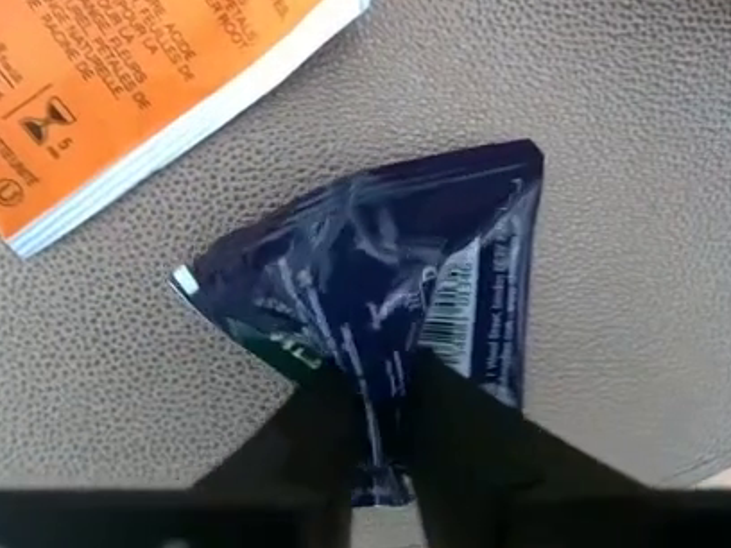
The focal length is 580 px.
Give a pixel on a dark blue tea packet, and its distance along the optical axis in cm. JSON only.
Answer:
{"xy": [375, 273], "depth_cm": 8.3}

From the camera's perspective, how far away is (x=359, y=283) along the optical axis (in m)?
0.083

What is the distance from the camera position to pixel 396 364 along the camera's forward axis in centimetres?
8.5

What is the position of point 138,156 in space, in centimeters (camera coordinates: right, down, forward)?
(-3.5, -1.8, 8.8)

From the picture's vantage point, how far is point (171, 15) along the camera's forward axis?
0.274 feet

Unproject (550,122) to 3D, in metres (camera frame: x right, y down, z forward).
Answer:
(0.031, -0.025, 0.100)

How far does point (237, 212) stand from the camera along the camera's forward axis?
0.308ft

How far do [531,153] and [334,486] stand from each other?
0.056 m

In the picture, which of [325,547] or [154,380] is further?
[154,380]

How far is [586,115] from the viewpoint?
0.329ft

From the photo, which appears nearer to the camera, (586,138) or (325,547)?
(325,547)

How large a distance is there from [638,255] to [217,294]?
0.242 ft

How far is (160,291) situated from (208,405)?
2.1 centimetres

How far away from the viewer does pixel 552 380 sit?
10.8 cm

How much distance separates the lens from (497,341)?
9.1cm

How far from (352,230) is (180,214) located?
0.030 metres

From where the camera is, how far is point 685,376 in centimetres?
11.2

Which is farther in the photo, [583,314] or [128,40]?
[583,314]

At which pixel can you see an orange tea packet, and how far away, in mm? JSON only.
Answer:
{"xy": [90, 58], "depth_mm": 83}
